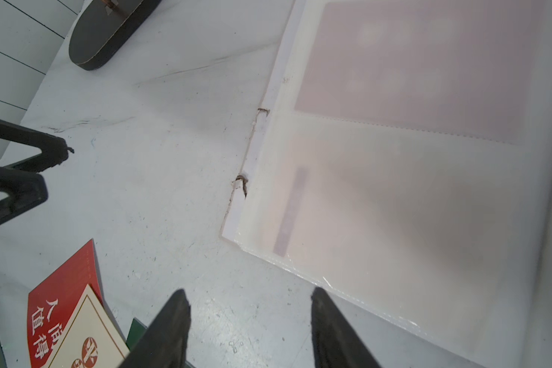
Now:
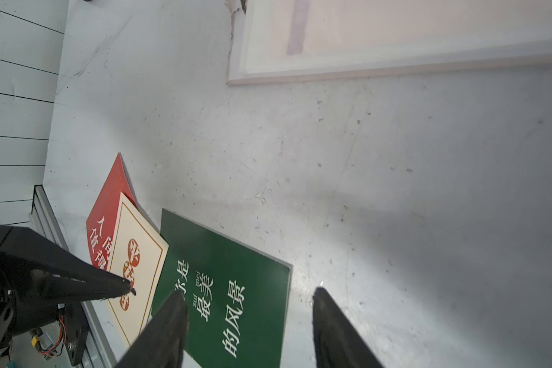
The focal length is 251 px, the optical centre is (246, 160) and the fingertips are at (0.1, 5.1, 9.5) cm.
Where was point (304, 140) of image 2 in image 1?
[275, 313]
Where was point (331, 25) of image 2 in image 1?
[307, 249]
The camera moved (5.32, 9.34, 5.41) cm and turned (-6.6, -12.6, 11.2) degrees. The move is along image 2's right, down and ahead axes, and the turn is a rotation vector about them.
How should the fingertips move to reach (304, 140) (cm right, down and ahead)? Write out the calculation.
In image 1: (275, 313)
Lens distortion: small, but non-square pixels can throw off triangulation
Depth ≈ 14.8 cm
Right of the camera = (x - centre x) × depth / focal length = (304 - 246) × 14.8 / 251 = 3.4 cm
Down from the camera = (y - centre y) × depth / focal length = (140 - 160) × 14.8 / 251 = -1.2 cm
Offset = (right, down, depth) - fingertips = (3.4, -1.2, 14.8) - (0.1, 5.1, 9.5) = (3.3, -6.3, 5.3) cm
If I closed now, would that point be between the fingertips? no
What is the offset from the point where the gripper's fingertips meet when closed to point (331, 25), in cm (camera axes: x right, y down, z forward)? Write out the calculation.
In image 1: (307, 249)
Lens distortion: small, but non-square pixels can throw off triangulation
Depth ≈ 13.3 cm
Right of the camera ≈ 4.5 cm
Down from the camera ≈ -6.7 cm
Offset = (right, down, depth) - fingertips = (4.5, -6.7, 13.3) - (0.1, 5.1, 9.5) = (4.4, -11.8, 3.8) cm
If I closed now, would that point be between the fingertips? no
